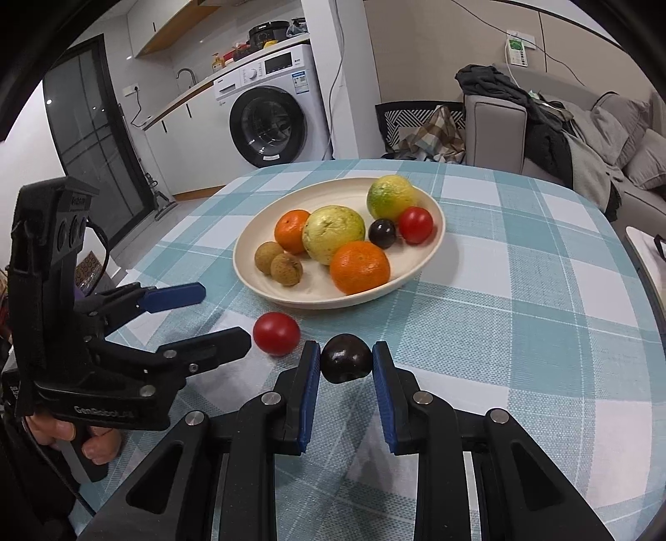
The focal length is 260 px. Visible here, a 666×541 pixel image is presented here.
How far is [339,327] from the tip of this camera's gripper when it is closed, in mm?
51

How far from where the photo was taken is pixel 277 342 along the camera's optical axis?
0.156 m

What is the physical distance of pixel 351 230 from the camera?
0.189 m

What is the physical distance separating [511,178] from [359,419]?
0.387m

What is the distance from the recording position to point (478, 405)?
12.2 cm

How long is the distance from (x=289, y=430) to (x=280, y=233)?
0.184 meters

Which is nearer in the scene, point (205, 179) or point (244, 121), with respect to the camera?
point (244, 121)

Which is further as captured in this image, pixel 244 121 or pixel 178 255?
pixel 244 121

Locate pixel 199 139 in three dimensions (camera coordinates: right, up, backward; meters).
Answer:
(-1.021, 1.043, -1.351)

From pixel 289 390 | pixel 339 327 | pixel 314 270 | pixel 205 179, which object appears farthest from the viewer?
pixel 205 179

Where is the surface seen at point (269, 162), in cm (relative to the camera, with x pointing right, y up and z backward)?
(-39.5, 66.1, -118.5)

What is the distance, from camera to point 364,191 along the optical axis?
0.950 ft

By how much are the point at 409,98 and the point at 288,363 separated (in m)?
1.630

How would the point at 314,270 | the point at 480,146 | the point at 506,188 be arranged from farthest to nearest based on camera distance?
the point at 480,146 > the point at 506,188 > the point at 314,270

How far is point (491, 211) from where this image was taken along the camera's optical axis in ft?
0.819

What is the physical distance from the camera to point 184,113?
3.948 feet

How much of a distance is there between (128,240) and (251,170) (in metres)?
1.408

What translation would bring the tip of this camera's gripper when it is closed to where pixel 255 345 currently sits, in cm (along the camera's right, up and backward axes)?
(-6.8, -0.6, -5.0)

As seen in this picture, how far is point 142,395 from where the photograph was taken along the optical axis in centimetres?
7.1

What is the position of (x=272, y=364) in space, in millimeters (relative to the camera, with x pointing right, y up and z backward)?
(-50, -53, -166)

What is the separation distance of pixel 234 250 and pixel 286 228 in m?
0.054

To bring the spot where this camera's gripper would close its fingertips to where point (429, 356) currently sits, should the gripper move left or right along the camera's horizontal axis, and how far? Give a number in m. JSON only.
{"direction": "right", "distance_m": 0.052}

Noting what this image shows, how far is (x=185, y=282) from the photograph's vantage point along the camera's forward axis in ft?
0.836

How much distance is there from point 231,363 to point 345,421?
0.096m

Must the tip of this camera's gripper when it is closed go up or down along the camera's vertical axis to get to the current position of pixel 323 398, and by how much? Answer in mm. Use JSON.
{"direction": "down", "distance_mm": 30}

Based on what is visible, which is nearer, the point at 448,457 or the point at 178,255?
the point at 448,457

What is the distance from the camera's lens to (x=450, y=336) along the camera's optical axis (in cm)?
15.8
